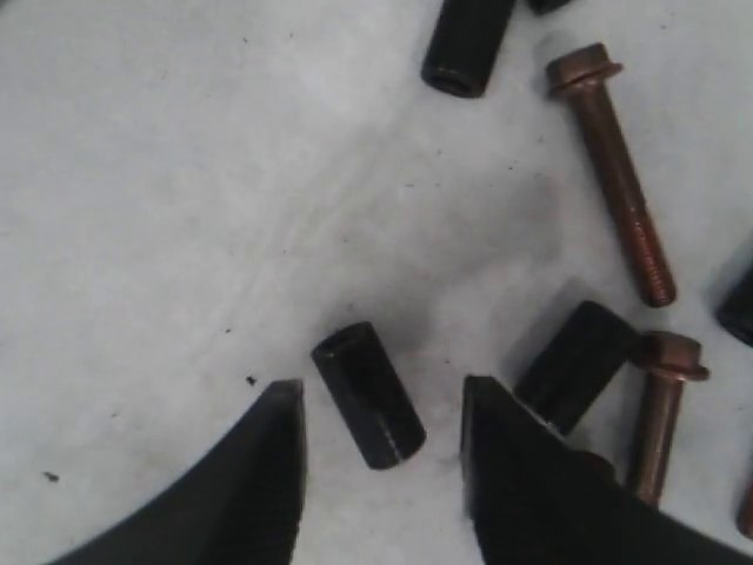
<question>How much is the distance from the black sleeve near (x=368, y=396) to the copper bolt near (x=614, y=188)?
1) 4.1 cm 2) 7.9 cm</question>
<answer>2</answer>
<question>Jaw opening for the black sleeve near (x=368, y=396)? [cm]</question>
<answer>1.6 cm</answer>
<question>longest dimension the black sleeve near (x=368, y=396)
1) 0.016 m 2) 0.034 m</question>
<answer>2</answer>
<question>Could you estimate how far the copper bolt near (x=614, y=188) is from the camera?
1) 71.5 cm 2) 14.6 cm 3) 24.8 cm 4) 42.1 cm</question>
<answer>2</answer>
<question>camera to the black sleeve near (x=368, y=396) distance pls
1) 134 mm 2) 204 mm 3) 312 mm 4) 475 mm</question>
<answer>1</answer>
